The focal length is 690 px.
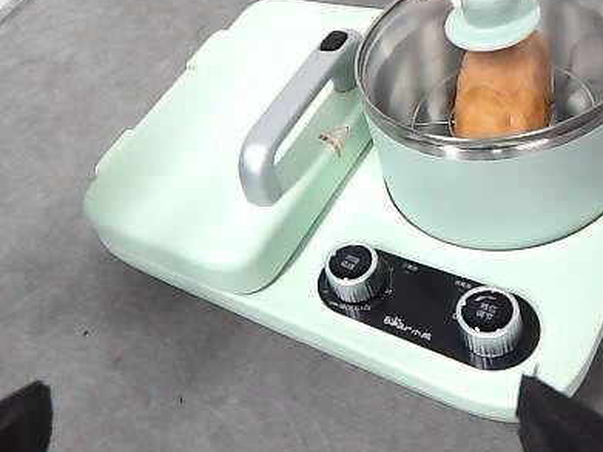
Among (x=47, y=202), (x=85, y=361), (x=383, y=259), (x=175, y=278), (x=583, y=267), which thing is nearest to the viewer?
(x=583, y=267)

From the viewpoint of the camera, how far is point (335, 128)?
46.9 centimetres

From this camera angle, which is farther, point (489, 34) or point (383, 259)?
point (383, 259)

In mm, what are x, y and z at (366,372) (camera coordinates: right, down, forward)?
(42, 94, 447)

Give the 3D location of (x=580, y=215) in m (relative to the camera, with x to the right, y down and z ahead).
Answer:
(0.157, -0.006, 0.397)

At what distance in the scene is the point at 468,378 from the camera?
0.369m

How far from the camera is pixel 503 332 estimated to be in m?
0.362

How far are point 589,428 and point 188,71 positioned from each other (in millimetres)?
504

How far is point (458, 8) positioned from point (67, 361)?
369mm

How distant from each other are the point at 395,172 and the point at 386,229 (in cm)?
4.9

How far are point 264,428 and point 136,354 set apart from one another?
0.399 ft

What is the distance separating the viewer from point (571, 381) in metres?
0.356

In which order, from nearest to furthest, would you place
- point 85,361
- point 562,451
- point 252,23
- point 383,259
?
point 562,451 < point 383,259 < point 85,361 < point 252,23

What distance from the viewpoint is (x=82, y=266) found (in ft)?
1.895

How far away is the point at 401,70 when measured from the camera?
17.01 inches

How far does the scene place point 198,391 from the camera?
473 millimetres

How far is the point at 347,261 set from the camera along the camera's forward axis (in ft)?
1.360

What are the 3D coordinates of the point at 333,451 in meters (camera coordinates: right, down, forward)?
(0.020, 0.137, 0.420)

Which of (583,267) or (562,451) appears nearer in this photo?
(562,451)

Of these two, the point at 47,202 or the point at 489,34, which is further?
the point at 47,202

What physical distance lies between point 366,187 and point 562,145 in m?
0.149

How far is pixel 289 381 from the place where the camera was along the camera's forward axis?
1.504 feet

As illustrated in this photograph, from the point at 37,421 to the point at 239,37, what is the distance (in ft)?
1.597
